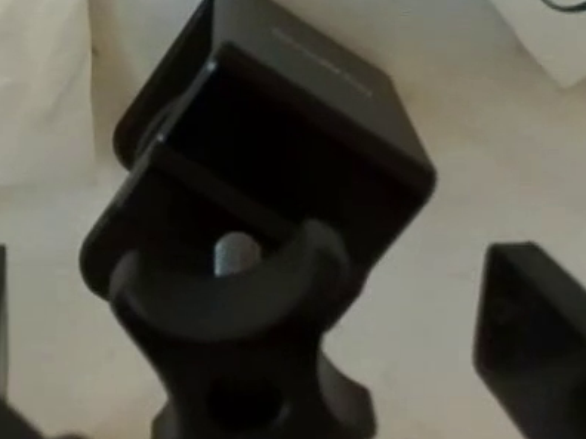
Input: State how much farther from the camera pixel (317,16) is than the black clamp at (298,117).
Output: In this image, pixel (317,16) is behind the black clamp at (298,117) by roughly 6.4 cm.
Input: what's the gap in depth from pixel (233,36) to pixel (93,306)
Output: Subtracting the depth of pixel (233,36) from that of pixel (93,306) gives 8.7 cm.
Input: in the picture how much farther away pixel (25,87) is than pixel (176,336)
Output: Relative to pixel (176,336), pixel (25,87) is further back by 7.9 cm.
